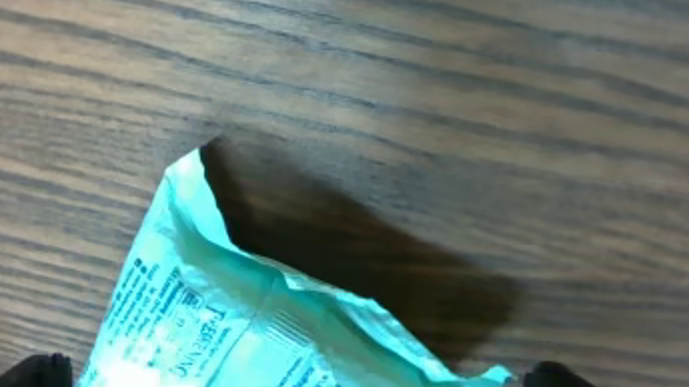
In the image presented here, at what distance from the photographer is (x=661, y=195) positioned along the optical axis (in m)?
0.137

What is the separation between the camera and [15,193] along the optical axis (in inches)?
5.97

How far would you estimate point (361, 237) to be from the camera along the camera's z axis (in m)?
0.146

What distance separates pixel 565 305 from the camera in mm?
147

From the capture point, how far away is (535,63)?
0.432 ft

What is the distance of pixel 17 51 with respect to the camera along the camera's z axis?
14.1cm

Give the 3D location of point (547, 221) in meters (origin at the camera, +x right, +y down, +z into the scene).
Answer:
(0.043, 0.006, 0.141)

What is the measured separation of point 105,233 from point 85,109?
1.19 inches

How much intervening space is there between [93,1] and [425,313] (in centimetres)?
10.1

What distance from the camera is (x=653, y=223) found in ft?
0.457

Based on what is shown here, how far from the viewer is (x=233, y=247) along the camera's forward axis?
0.134 m

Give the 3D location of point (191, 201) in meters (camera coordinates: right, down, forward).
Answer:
(-0.032, 0.002, 0.133)

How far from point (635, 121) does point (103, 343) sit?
0.117 meters

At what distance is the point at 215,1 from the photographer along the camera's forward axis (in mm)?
134

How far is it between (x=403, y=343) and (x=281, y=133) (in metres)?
0.051

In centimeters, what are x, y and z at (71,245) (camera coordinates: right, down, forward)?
(-6.6, 1.3, 15.4)

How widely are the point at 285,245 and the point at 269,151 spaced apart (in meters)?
0.022

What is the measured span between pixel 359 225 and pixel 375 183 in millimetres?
10
